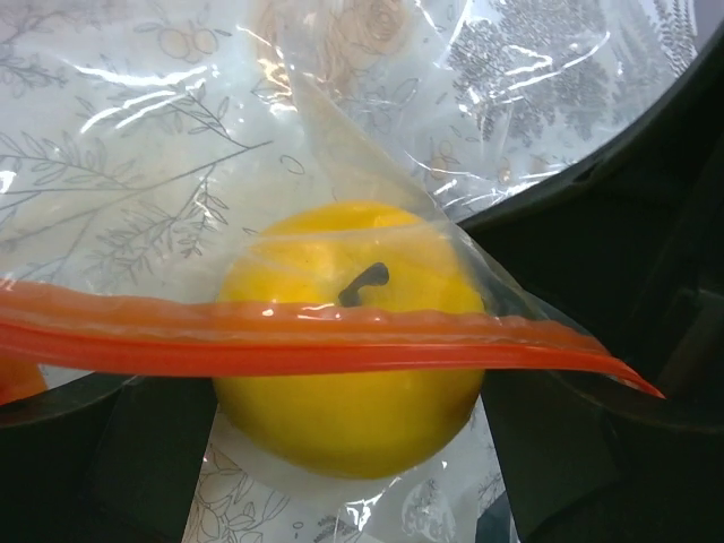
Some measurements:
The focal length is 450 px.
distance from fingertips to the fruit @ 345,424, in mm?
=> 46 mm
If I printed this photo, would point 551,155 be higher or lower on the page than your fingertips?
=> higher
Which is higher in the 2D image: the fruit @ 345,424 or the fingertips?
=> the fingertips
